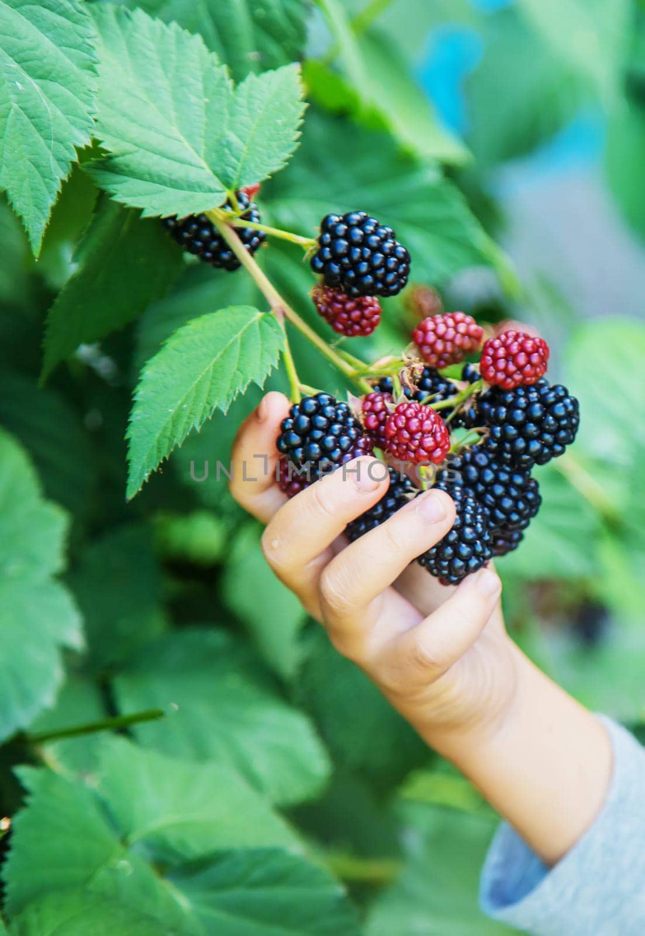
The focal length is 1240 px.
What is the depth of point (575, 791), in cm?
34.4
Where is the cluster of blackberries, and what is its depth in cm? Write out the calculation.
Location: (428, 441)
Endpoints: (283, 458), (578, 424)
Apparent size = sqrt((578 - 283)^2 + (458 - 424)^2) = 297 px
Actual size ≈ 6.8 cm
Depth = focal length * actual size / apparent size = 1240 * 6.8 / 297 = 28.4 cm
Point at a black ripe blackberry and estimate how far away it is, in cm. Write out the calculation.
Location: (213, 241)
Endpoints: (171, 237), (263, 231)
Apparent size = sqrt((263 - 171)^2 + (237 - 231)^2) = 92 px
Actual size ≈ 2.2 cm
Depth = focal length * actual size / apparent size = 1240 * 2.2 / 92 = 29.7 cm
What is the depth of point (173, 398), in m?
0.267
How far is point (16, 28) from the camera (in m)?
0.262
